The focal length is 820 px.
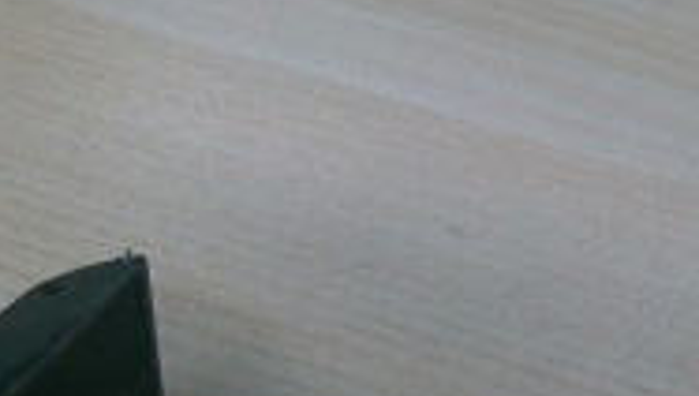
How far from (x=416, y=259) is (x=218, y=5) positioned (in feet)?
0.19

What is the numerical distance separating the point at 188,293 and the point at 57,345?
0.04 m

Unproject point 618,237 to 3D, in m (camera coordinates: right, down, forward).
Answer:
(0.037, 0.005, 0.109)

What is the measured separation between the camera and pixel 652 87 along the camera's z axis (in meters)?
0.12

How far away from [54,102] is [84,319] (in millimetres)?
66

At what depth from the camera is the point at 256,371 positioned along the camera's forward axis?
105mm

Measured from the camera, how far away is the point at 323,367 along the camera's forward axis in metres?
0.10

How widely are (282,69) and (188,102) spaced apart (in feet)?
0.05

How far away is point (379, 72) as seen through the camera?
0.418 ft

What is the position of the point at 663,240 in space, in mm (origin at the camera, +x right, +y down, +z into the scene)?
(43, 6, 108)

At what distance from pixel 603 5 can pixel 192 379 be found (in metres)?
0.09

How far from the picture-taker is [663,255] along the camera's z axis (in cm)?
10.6

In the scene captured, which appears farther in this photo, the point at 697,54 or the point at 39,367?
the point at 697,54

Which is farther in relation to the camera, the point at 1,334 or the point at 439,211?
the point at 439,211

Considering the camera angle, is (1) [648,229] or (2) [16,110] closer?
(1) [648,229]

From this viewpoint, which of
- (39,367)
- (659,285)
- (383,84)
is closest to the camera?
(39,367)

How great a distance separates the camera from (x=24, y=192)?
122 mm

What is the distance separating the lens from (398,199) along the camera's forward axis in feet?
0.38

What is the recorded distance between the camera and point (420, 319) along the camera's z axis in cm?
10.6

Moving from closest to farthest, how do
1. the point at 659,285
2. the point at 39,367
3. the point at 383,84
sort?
1. the point at 39,367
2. the point at 659,285
3. the point at 383,84

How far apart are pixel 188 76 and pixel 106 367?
0.07 metres

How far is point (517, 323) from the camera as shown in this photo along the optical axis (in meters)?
0.10

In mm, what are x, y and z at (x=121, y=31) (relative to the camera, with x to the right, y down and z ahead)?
(-36, -26, 137)
